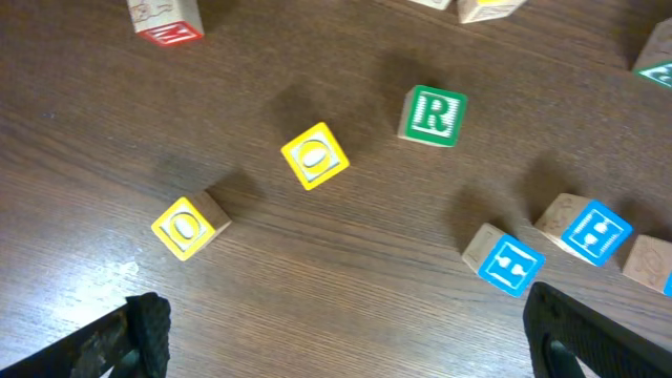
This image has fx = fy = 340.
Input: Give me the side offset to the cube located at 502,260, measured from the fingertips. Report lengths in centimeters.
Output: From here, 10.0 cm right.
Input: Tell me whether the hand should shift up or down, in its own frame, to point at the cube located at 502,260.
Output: Shift down.
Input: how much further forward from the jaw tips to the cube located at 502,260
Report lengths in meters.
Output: 0.093 m ahead.
